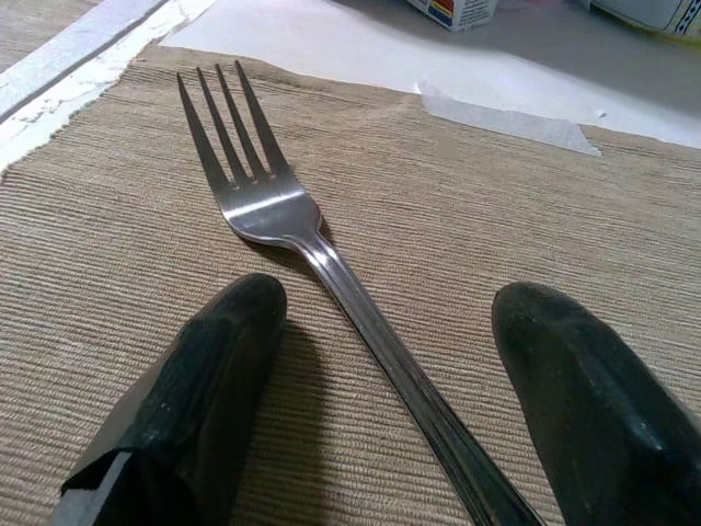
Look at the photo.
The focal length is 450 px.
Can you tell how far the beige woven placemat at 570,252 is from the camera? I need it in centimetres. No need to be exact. 13 centimetres, roughly.
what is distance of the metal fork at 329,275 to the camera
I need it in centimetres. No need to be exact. The metal fork at 329,275 sits about 11 centimetres away.
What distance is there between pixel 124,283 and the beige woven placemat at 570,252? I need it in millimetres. 122 millimetres
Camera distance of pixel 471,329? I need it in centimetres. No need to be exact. Roughly 11 centimetres from the viewpoint.
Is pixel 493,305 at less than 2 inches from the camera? no
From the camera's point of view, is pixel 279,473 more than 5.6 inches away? no
